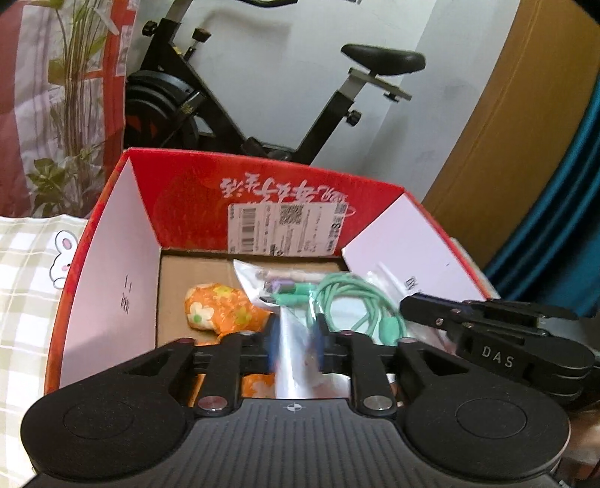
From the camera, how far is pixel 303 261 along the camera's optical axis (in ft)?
1.144

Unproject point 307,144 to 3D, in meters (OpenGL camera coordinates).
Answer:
(0.037, 0.344, -0.835)

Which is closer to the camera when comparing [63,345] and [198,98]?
[63,345]

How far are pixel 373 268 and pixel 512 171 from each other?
0.538 m

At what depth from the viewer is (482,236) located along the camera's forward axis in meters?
0.651

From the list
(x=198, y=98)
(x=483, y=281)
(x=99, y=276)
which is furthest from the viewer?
(x=198, y=98)

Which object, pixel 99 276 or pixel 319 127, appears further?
pixel 319 127

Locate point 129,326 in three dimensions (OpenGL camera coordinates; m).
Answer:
(-0.114, -0.049, -0.163)

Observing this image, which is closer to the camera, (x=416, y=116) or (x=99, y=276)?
(x=99, y=276)

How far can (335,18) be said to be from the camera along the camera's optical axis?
2.502 feet

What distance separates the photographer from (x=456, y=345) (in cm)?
13.7

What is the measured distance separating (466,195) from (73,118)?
94.7 cm

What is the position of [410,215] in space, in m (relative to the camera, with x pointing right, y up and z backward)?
(0.131, 0.045, -0.299)

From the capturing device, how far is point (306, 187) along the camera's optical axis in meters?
0.277

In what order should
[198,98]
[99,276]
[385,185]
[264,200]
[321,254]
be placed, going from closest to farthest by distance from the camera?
[99,276] < [264,200] < [385,185] < [321,254] < [198,98]

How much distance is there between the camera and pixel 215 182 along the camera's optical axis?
0.246m

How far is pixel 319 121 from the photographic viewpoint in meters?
0.783

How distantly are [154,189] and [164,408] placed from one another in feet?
0.741

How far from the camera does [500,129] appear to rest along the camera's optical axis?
45.4cm

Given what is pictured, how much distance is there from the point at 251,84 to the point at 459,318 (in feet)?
3.566

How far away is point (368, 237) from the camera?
331 millimetres

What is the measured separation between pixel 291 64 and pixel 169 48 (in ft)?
1.561

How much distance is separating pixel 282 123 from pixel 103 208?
1032 mm
